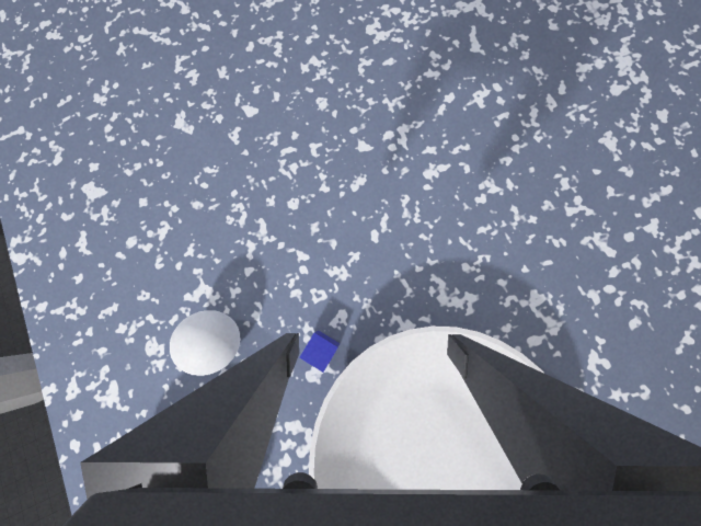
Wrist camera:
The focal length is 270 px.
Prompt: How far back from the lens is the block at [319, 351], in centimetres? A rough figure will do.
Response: Around 18 centimetres

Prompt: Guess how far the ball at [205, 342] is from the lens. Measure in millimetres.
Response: Around 167 millimetres

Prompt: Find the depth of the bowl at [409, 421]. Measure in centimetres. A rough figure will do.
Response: Around 19 centimetres

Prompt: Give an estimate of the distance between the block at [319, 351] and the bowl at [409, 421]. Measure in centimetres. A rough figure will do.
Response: Around 8 centimetres

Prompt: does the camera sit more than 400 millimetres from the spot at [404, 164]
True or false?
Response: False

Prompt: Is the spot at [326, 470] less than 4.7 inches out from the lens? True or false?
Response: False

